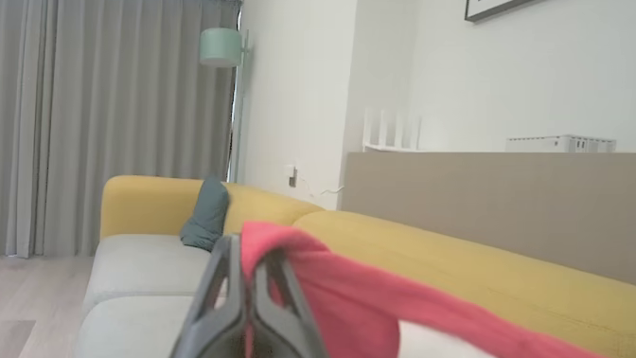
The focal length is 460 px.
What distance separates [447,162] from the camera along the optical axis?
135.1cm

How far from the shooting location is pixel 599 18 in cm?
130.3

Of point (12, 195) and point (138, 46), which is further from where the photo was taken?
point (138, 46)

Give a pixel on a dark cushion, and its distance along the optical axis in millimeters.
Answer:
(206, 215), 2352 millimeters

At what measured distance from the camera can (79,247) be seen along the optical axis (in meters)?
3.293

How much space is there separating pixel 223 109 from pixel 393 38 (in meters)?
2.048

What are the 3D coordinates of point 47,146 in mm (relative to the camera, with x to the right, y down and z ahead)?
(-1999, -252, 3188)

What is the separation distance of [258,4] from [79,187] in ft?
6.207

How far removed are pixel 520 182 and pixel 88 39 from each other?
10.645 feet

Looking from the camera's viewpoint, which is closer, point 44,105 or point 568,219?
point 568,219

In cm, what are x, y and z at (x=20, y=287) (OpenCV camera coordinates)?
(-170.9, 62.2, 239.7)

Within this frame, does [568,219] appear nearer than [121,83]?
Yes

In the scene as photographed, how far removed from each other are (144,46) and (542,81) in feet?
9.603

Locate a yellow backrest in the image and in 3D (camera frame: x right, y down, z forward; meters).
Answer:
(491, 264), at (0.298, 0.151, 0.849)

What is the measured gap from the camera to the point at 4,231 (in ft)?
10.048

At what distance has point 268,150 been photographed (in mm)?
2841

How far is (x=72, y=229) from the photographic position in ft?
10.726

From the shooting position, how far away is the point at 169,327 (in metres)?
1.164

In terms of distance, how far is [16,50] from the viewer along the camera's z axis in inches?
121.30
